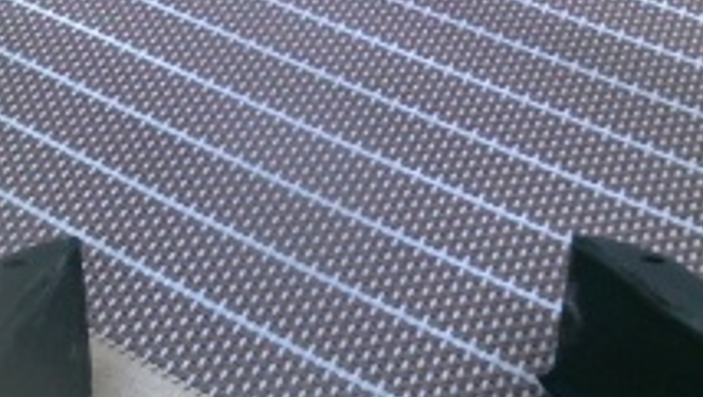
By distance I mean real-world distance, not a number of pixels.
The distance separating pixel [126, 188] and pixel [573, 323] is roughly 7.3 centimetres.
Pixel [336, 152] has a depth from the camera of 12.7 centimetres.
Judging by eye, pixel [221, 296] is 10.9 centimetres from the camera.
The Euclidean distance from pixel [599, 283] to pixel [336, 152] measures 5.5 centimetres.
